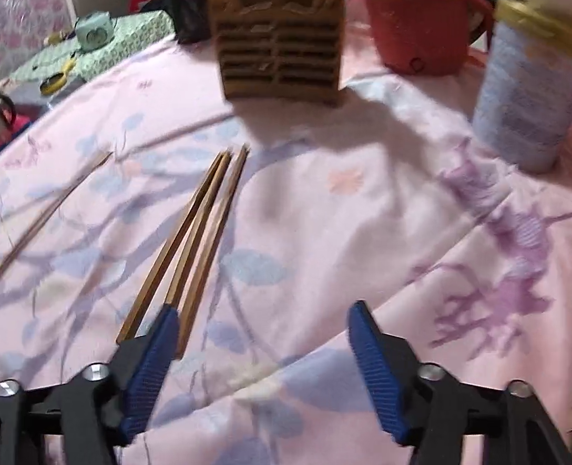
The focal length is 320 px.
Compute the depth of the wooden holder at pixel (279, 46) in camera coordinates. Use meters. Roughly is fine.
0.31 m
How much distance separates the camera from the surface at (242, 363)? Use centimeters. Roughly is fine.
17 cm
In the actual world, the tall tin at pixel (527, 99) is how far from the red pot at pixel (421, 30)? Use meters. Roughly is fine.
0.18 m
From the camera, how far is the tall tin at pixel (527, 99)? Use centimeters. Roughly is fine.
24 cm
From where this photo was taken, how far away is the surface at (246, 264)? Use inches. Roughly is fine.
9 in
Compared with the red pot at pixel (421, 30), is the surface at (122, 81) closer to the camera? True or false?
false
